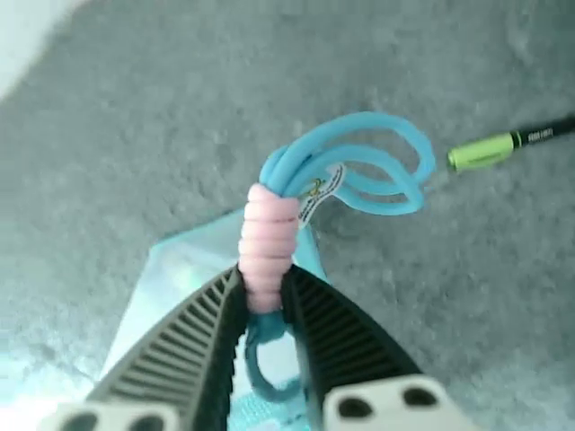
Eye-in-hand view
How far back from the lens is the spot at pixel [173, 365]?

Roughly 0.086 m.

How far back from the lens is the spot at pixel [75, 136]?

Roughly 0.364 m.

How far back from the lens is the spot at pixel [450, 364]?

Roughly 0.270 m.

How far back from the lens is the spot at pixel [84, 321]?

Roughly 0.334 m.

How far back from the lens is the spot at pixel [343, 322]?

Roughly 0.100 m.

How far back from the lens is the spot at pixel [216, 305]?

Roughly 0.105 m.

